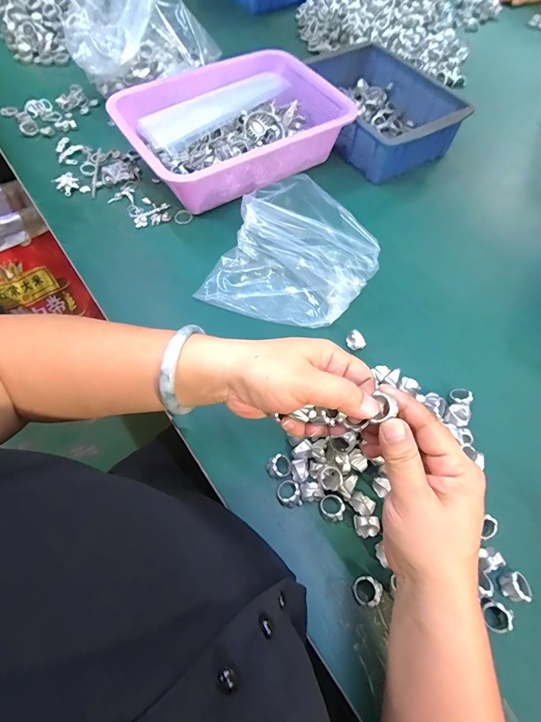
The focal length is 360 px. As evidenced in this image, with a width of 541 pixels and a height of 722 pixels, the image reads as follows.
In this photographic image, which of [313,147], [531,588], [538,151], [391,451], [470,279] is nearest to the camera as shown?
[391,451]

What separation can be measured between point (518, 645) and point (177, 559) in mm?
280

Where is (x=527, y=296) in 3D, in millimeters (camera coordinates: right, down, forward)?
(330, -83, 458)

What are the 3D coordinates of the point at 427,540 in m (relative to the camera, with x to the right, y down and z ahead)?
(0.090, 0.103, 0.205)

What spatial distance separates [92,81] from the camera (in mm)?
588

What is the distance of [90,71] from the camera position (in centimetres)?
56.3

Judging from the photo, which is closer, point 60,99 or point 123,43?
point 123,43

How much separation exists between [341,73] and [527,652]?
0.821 m

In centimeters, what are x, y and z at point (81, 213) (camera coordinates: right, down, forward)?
(-26.7, -20.8, 50.5)

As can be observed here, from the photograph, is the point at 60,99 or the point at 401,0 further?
the point at 401,0

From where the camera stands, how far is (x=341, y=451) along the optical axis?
34.0 centimetres

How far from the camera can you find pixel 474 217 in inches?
20.69

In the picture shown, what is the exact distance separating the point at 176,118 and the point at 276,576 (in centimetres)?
60.3

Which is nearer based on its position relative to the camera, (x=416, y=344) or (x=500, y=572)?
(x=500, y=572)

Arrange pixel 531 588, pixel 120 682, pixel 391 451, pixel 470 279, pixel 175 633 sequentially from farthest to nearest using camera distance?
pixel 470 279 → pixel 531 588 → pixel 391 451 → pixel 175 633 → pixel 120 682

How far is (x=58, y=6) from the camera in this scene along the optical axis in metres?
0.702

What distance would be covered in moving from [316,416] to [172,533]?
119mm

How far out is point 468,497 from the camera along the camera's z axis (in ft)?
0.685

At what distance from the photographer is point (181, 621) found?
17.7 centimetres

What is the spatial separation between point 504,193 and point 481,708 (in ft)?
2.069

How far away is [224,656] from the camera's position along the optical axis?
0.171m

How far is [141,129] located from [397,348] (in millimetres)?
483

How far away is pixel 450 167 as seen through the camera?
575 mm
